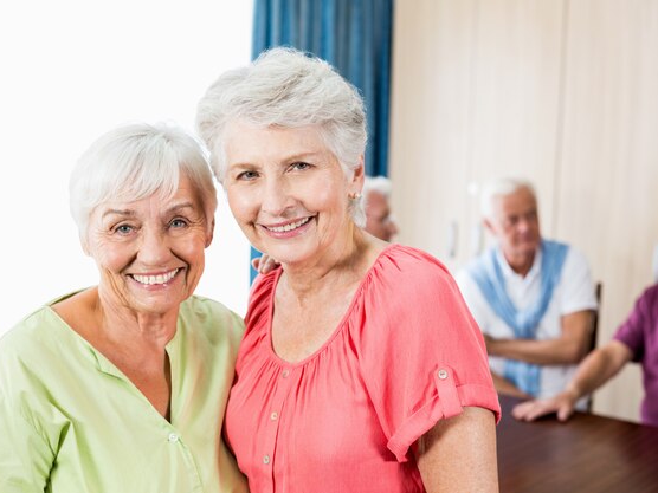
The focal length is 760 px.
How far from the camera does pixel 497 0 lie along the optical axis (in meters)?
4.02

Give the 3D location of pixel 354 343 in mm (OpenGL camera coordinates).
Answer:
(42, -162, -1268)

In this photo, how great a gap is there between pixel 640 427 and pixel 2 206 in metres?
2.24

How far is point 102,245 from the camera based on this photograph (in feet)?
4.25

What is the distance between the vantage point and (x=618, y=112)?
3639 millimetres

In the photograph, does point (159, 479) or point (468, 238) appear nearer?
point (159, 479)

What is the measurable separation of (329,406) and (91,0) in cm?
234

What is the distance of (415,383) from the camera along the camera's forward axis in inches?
46.0

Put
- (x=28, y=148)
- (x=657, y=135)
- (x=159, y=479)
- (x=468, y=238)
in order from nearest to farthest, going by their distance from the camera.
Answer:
(x=159, y=479), (x=28, y=148), (x=657, y=135), (x=468, y=238)

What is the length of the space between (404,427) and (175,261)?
488mm

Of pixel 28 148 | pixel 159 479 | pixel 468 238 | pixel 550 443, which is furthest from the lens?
pixel 468 238

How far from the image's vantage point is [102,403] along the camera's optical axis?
1.25 meters

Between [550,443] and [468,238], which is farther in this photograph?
[468,238]

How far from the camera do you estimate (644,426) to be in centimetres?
208

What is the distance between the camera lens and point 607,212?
12.2ft

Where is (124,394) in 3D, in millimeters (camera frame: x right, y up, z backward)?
(-347, -251, -1283)

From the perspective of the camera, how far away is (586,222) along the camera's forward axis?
379 cm

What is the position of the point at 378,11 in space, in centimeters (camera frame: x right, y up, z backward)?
(28, 135, -434)

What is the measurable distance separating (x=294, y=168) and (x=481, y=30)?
3.12 meters

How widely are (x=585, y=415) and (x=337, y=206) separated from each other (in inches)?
48.4

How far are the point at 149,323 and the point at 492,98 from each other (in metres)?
3.06

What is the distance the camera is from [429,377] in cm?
116

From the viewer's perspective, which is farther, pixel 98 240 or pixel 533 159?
pixel 533 159
